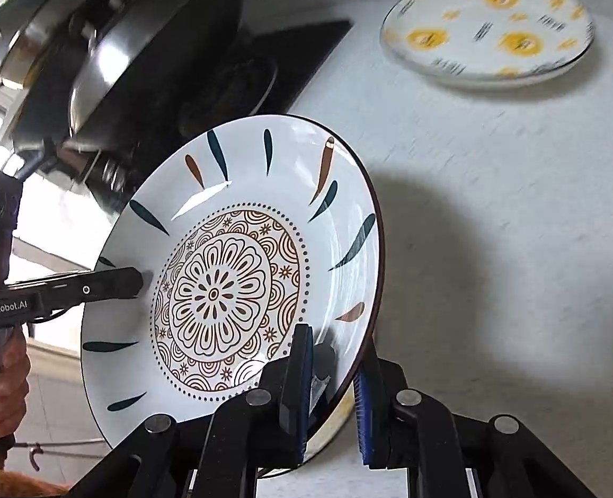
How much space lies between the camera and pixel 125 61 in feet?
0.81

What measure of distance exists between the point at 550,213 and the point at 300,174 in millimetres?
152

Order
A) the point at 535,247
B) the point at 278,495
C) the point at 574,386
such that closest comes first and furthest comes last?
the point at 574,386, the point at 535,247, the point at 278,495

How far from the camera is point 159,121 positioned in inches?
13.21

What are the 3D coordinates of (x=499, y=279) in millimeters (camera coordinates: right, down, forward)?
(111, 18, 164)

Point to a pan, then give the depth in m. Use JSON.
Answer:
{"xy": [149, 38], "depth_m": 0.239}

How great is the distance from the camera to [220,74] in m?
0.36

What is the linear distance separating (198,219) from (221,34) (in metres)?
0.23

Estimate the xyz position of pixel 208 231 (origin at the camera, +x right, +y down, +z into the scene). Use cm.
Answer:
(-5.8, -1.0, 18.7)

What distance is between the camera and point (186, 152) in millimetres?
193

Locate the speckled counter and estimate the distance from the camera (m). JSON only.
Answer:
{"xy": [562, 266], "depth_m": 0.144}

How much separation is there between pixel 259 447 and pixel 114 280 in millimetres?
169

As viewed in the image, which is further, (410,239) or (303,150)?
(410,239)

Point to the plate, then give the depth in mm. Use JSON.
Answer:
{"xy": [239, 277], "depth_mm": 165}

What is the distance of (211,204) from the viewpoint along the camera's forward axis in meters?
0.19

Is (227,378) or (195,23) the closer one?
(227,378)

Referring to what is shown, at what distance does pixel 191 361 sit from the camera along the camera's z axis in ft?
0.53

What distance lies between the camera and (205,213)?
194 millimetres

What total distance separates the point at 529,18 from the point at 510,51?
0.06 meters

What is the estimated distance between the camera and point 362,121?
26.6 cm
